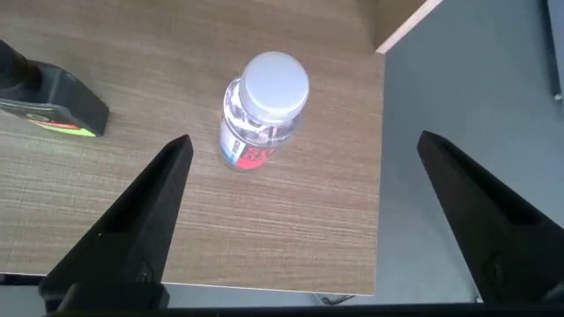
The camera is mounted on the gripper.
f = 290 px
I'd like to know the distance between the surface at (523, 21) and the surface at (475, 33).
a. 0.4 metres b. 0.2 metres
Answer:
a
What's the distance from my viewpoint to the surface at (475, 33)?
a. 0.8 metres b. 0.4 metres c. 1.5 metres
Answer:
c
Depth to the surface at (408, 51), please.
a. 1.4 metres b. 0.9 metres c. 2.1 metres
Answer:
a
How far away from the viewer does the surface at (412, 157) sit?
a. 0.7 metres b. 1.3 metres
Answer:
b
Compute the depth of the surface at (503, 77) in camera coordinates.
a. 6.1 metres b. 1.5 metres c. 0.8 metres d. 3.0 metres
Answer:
b
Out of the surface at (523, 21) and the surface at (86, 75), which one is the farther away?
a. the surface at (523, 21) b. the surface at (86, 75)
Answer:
a
